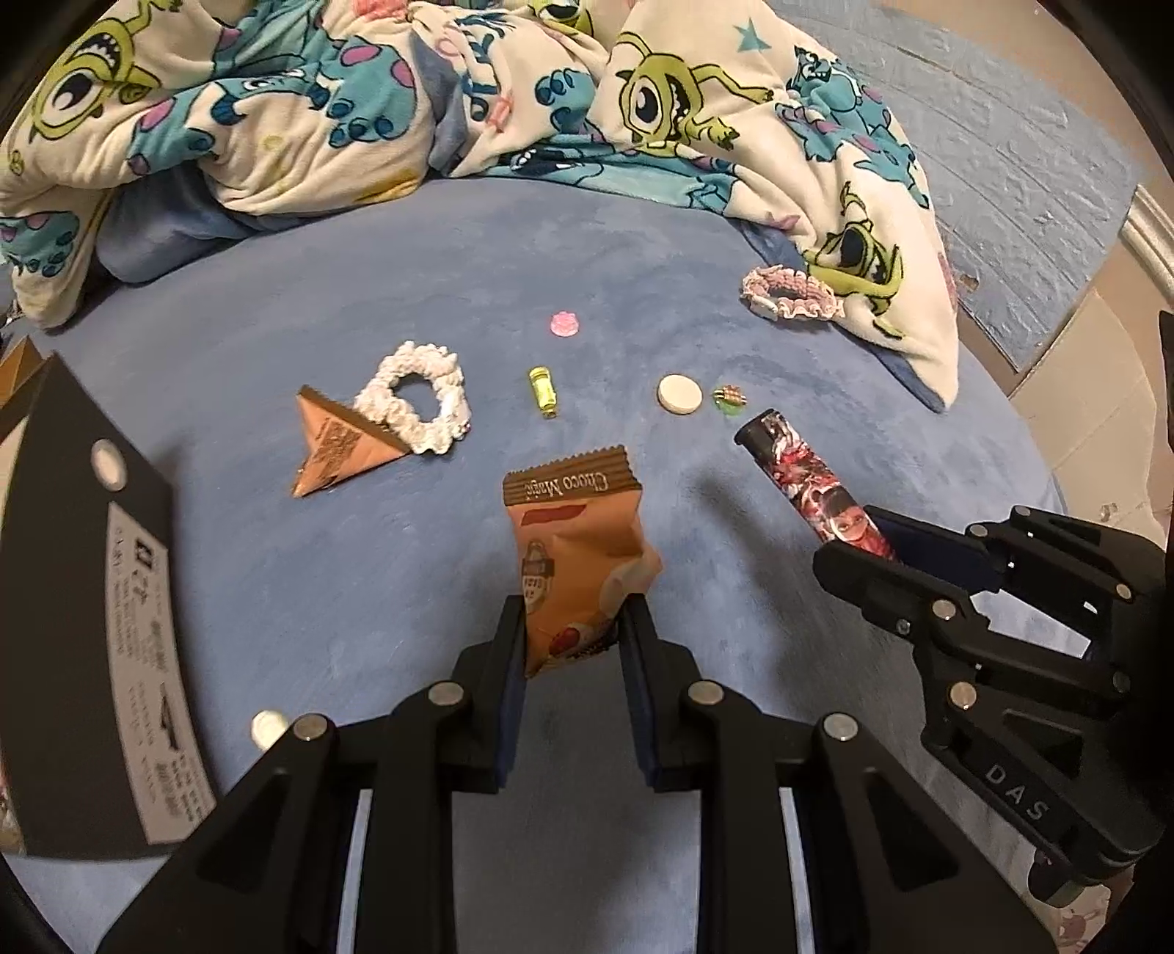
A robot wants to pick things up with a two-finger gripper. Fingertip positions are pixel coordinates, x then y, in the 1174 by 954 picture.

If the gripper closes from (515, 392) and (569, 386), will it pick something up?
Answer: Yes

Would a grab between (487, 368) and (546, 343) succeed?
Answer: No

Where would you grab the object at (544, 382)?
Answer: [[514, 400], [572, 390]]

